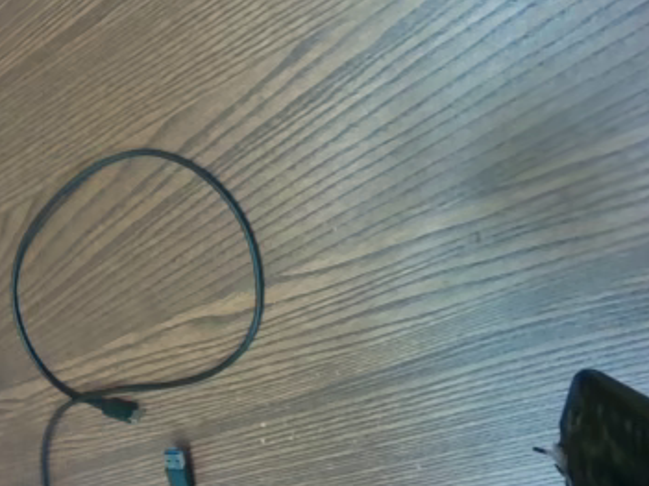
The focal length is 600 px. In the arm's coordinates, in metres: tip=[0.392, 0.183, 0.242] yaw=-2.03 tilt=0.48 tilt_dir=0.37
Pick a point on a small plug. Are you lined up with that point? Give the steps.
Small plug: at (178, 466)
Spot straight below the gripper: (442, 197)
Error right in the image ~ -0.164 m
Error up in the image ~ -0.190 m
Image right, in the arm's axes = (cos(yaw), sin(yaw)) = (cos(-2.03), sin(-2.03)) = (-0.443, -0.896)
Image up, in the arm's axes = (-sin(yaw), cos(yaw)) = (0.896, -0.443)
Move = error right * image right + error up * image up = -0.164 * (-0.443, -0.896) + (-0.190) * (0.896, -0.443) = (-0.098, 0.231) m
Goal = tip + move = (0.392, 0.183) + (-0.098, 0.231) = (0.294, 0.414) m
Length of the move = sqrt((-0.098)**2 + 0.231**2) = 0.251 m
Lined up (within 0.02 m)? 0.251 >= 0.02, so no
